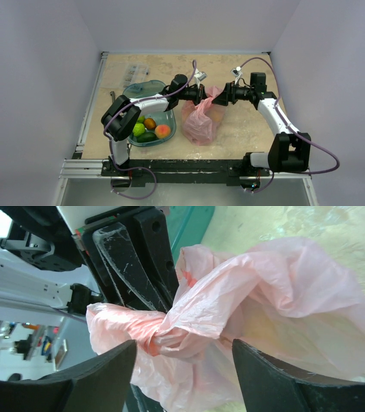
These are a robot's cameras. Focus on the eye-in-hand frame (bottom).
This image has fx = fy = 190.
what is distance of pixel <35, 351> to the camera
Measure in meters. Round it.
Around 1.45 meters.
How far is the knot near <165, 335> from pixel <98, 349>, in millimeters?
My estimate is 70 millimeters.
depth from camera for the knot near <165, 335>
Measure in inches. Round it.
Maybe 5 inches.
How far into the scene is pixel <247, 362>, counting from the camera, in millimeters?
That's 109 millimeters.
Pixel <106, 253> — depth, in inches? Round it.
I'd estimate 5 inches.
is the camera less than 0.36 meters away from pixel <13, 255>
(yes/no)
Yes.
